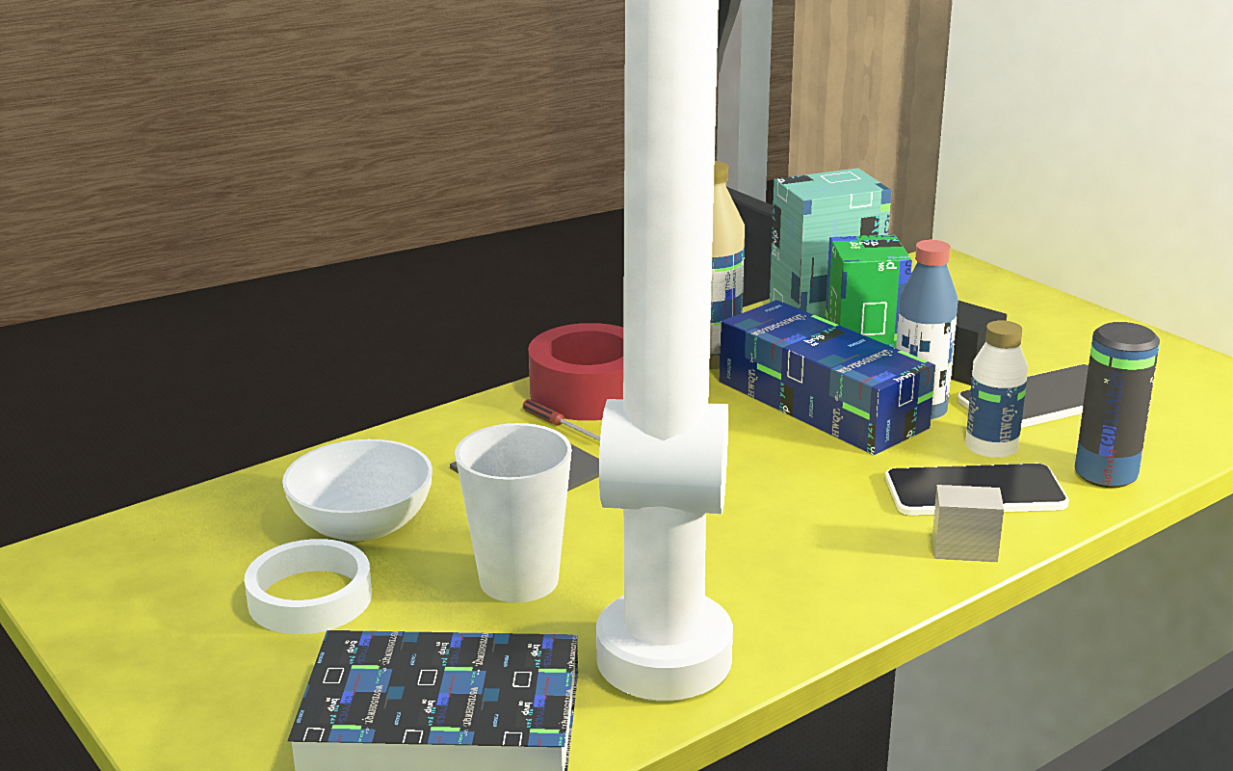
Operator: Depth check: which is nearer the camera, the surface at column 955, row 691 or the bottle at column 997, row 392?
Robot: the bottle at column 997, row 392
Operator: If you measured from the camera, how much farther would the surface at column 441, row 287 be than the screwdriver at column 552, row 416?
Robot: 9.0 feet
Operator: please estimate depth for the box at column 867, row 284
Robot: 4.9 feet
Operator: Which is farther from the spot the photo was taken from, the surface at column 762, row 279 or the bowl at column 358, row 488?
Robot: the surface at column 762, row 279
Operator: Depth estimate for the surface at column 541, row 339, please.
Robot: 4.9 feet
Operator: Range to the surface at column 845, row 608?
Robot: 3.9 feet
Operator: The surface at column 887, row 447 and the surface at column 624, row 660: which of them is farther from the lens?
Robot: the surface at column 887, row 447
